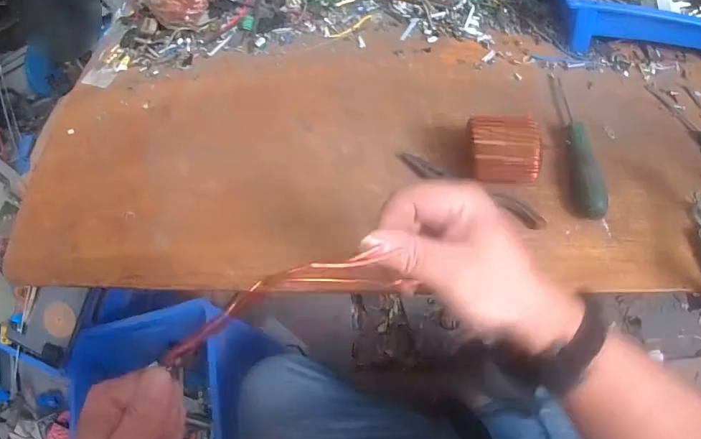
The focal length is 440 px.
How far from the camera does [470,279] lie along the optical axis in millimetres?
225

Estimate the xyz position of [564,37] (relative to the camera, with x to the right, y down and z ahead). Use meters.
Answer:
(0.281, -0.253, 0.511)

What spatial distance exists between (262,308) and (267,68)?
0.749 metres

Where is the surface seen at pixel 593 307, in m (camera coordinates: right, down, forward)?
(0.622, 0.211, 0.997)

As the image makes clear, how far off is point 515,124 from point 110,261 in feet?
1.515

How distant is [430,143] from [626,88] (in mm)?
272

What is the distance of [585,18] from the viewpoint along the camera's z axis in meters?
0.441

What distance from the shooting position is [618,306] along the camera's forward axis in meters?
0.996

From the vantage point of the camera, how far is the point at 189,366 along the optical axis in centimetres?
90.5

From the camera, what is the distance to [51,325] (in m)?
0.800

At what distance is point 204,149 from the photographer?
52.3 centimetres

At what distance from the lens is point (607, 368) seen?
228 mm

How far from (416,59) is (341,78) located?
0.098 m

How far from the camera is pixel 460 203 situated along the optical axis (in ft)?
0.767

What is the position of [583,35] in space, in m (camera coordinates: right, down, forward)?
(0.288, -0.243, 0.470)

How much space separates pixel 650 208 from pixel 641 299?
795 millimetres

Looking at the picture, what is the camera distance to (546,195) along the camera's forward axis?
418 millimetres
